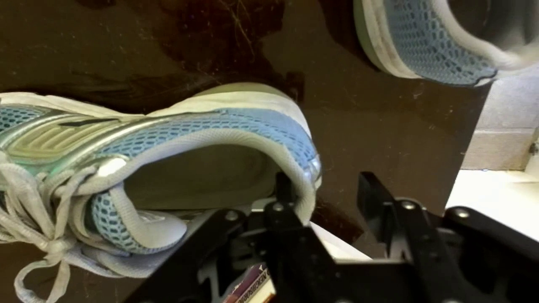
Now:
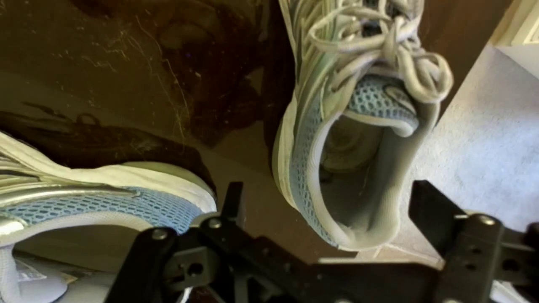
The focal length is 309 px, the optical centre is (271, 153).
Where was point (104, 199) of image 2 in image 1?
[193, 120]
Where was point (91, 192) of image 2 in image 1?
[177, 118]
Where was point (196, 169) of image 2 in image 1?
[270, 78]
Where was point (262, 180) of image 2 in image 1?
[346, 65]
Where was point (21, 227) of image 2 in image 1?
[123, 163]
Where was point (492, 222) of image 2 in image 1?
on the gripper
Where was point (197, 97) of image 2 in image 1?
out of view
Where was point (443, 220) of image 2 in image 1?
on the gripper
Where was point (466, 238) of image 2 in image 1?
on the gripper
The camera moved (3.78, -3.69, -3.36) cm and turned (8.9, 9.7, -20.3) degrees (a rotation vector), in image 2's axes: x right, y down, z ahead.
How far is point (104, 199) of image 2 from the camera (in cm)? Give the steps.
Match in image 1: (193, 120)
Lens distortion: small
Without the rotation = (193, 120) rotated by (-8.9, -9.7, 20.3) degrees = (146, 131)
Parallax in y = 131 - 199 = -68 px
Pixels from centre = 131 - 153 = -22 px
Depth = (focal length * move down - pixels from centre * move ahead) / parallax = (309 * (-3.69) - (-22) * (-3.36)) / (-68) = (-1140.21 - 73.92) / (-68) = -1214.13 / (-68) = 17.9 cm
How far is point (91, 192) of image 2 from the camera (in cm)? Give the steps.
Match in image 1: (177, 118)
Lens distortion: small
Without the rotation = (177, 118) rotated by (-8.9, -9.7, 20.3) degrees = (130, 123)
Parallax in y = 123 - 192 = -69 px
Pixels from centre = 123 - 153 = -30 px
Depth = (focal length * move down - pixels from centre * move ahead) / parallax = (309 * (-3.69) - (-30) * (-3.36)) / (-69) = (-1140.21 - 100.8) / (-69) = -1241.01 / (-69) = 18.0 cm
